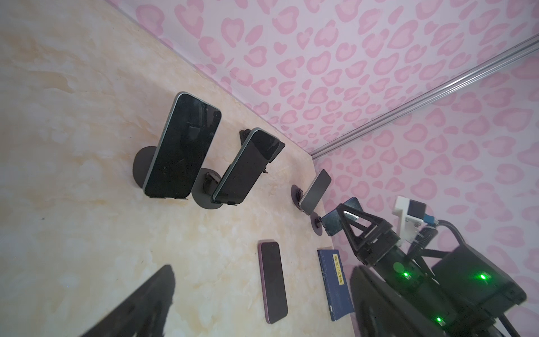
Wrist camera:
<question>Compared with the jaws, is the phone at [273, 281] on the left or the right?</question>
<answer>That's right.</answer>
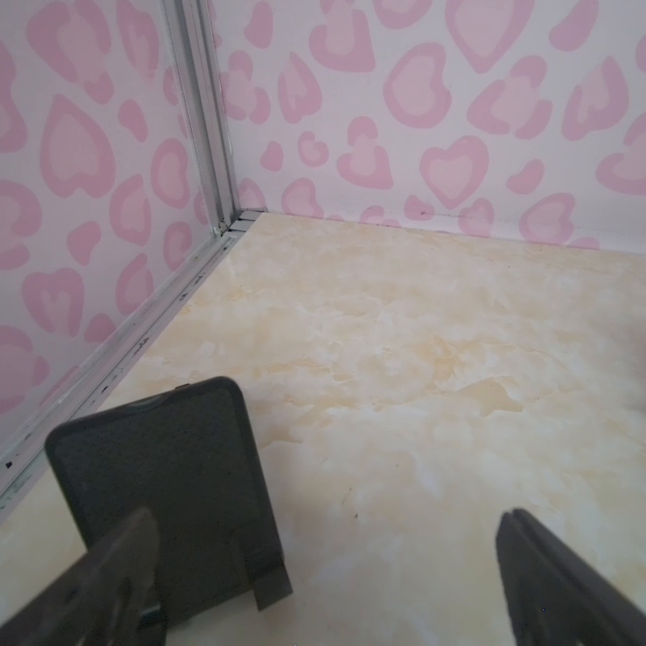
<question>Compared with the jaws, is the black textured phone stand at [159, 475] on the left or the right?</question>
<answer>That's left.</answer>
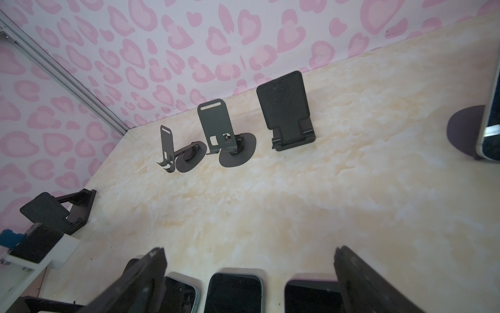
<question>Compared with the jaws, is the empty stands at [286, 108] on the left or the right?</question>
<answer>That's right.</answer>
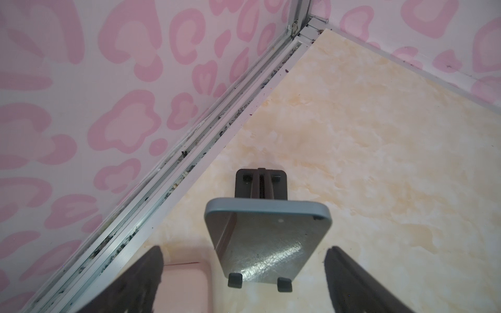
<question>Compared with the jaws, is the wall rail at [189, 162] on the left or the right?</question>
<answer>That's left.</answer>
